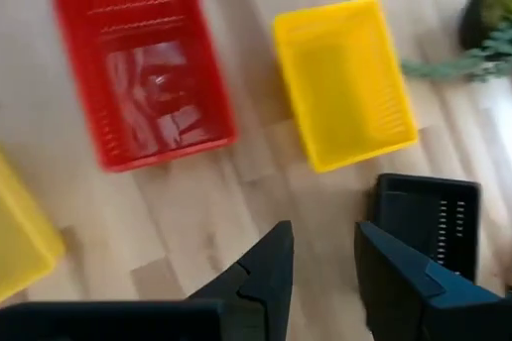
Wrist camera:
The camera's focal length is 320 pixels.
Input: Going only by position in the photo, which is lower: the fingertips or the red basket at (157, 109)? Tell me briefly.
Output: In the photo, the fingertips appear lower than the red basket at (157, 109).
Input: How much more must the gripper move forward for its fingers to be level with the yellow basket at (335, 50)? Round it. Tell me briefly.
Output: 32 cm or so.
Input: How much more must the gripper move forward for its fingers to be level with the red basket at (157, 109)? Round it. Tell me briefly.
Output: 25 cm or so.
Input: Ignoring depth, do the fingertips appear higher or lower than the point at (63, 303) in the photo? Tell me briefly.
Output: In the photo, the fingertips appear higher than the point at (63, 303).
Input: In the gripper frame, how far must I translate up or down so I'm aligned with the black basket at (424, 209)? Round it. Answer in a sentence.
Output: In the gripper's own frame, the vertical correction needed to align with the black basket at (424, 209) is 12 cm down.
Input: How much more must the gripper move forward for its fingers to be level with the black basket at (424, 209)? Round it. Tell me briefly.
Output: 26 cm or so.
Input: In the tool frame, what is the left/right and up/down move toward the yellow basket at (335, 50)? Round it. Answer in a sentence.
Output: Move the gripper 4 cm to the right and 7 cm up.
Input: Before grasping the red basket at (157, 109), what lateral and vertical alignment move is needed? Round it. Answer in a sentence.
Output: I'd say 16 cm to the left and 1 cm up.
